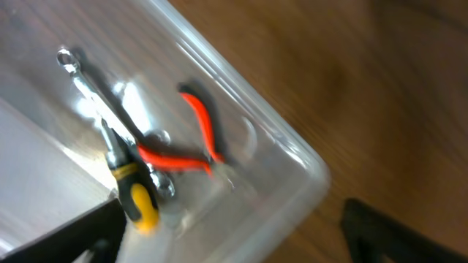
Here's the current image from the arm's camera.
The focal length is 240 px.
Prompt: Checking alignment with the screwdriver at x=134, y=183: does the arm go left or right?
Response: My answer: left.

Prompt: What move in the gripper's own frame would carry the fingertips to the container at x=229, y=220?
Response: 0.3cm to the left, 13.3cm down and 13.0cm forward, relative to the hand.

Prompt: remaining fingertip advance to the screwdriver at x=134, y=183?
Response: About 11.3cm along the axis.

